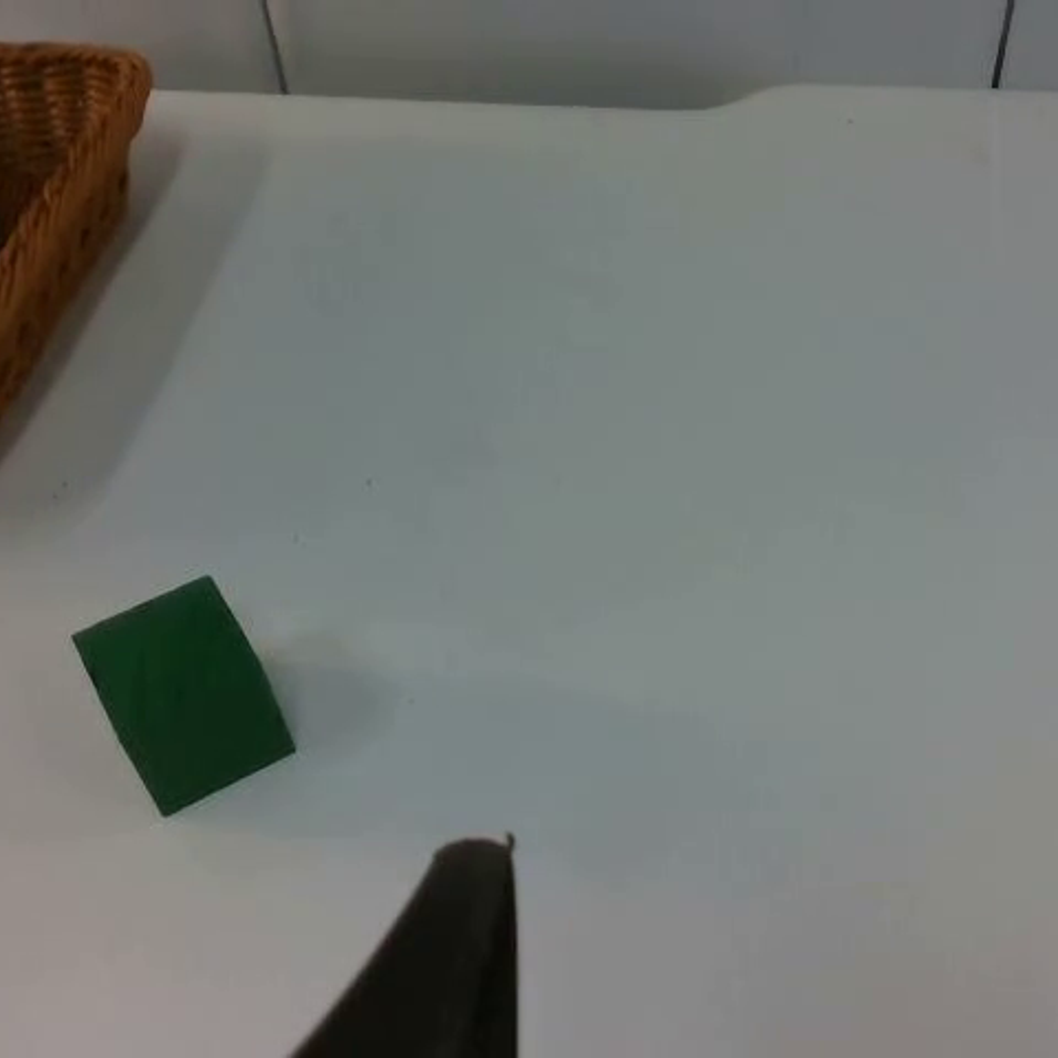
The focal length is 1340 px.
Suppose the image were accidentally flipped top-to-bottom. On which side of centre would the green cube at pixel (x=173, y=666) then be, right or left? left
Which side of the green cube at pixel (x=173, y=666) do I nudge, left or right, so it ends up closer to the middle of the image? left
